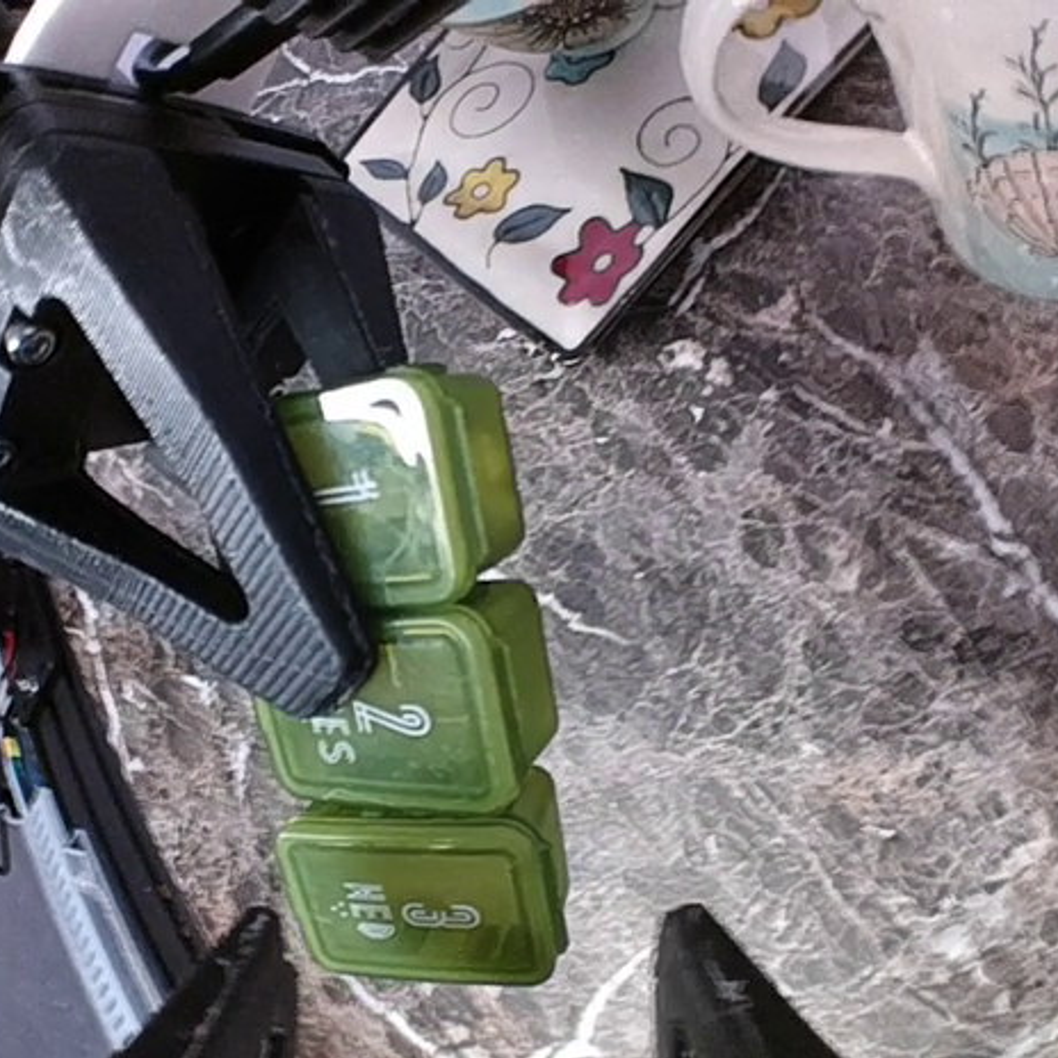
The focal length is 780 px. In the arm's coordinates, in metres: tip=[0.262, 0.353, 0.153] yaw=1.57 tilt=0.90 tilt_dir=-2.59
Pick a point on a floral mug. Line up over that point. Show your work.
Floral mug: pixel (1045, 103)
Going straight down, the gripper lands at: (503, 936)
Error right in the image ≈ 0.109 m
Error up in the image ≈ 0.140 m
Image right, in the arm's axes = (cos(yaw), sin(yaw)) = (cos(1.57), sin(1.57)) = (0.001, 1.000)
Image up, in the arm's axes = (-sin(yaw), cos(yaw)) = (-1.000, 0.001)
Move = error right × image right + error up × image up = 0.109 × (0.001, 1.000) + 0.140 × (-1.000, 0.001) = (-0.140, 0.109) m
New position = tip + move = (0.262, 0.353) + (-0.140, 0.109) = (0.122, 0.462) m
Distance to move = √((-0.140)² + 0.109²) = 0.177 m
Lined up before the move (within 0.02 m)? 0.177 ≥ 0.02, so no
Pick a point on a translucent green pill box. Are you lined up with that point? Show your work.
Translucent green pill box: pixel (411, 899)
Going straight down, the gripper lands at: (503, 936)
Error right in the image ≈ -0.012 m
Error up in the image ≈ 0.005 m
Image right, in the arm's axes = (cos(yaw), sin(yaw)) = (cos(1.57), sin(1.57)) = (0.001, 1.000)
Image up, in the arm's axes = (-sin(yaw), cos(yaw)) = (-1.000, 0.001)
Move = error right × image right + error up × image up = -0.012 × (0.001, 1.000) + 0.005 × (-1.000, 0.001) = (-0.005, -0.012) m
New position = tip + move = (0.262, 0.353) + (-0.005, -0.012) = (0.257, 0.341) m
Distance to move = √((-0.005)² + (-0.012)²) = 0.013 m
Lined up (within 0.02 m)? 0.013 < 0.02, so yes
